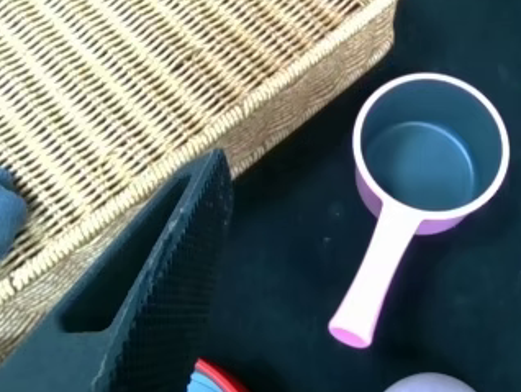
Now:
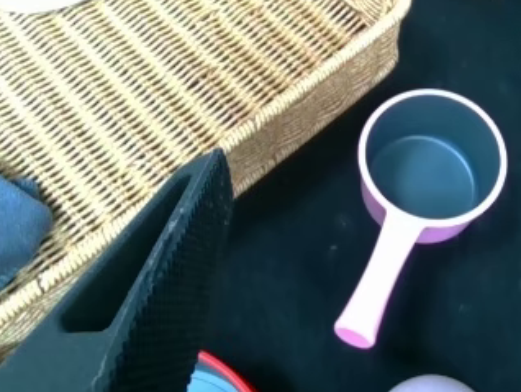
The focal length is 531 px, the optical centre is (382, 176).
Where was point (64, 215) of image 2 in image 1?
[41, 206]
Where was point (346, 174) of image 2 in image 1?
[339, 162]
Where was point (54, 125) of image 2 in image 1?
[29, 110]
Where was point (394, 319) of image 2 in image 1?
[390, 315]
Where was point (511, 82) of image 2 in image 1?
[512, 66]
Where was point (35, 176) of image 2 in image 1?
[8, 164]
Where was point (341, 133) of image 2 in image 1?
[334, 118]
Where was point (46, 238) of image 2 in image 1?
[21, 231]
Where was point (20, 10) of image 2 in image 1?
out of view
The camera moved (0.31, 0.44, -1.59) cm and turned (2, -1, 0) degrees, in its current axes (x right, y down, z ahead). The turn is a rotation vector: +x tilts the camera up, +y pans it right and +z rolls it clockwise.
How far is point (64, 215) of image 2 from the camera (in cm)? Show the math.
Same point in image 1: (41, 206)
Lens distortion: small
Without the rotation = (41, 206) rotated by (-2, 1, 0) degrees = (53, 224)
Shift in x = 53 - 64 = -11 px
Pixels from centre = 53 - 382 = -329 px
Depth = (focal length · move right - pixels from centre · move ahead) / shift = (531 · 0.31 - (-329) · (-1.59)) / (-11) = (164.61 - 523.11) / (-11) = -358.5 / (-11) = 32.6 cm
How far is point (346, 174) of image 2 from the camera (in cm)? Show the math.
Same point in image 1: (339, 162)
Lens distortion: small
Without the rotation = (339, 162) rotated by (-2, 1, 0) degrees = (348, 181)
Shift in y = 181 - 174 = 7 px, too small to triangulate
Estimated depth ≈ 35.4 cm
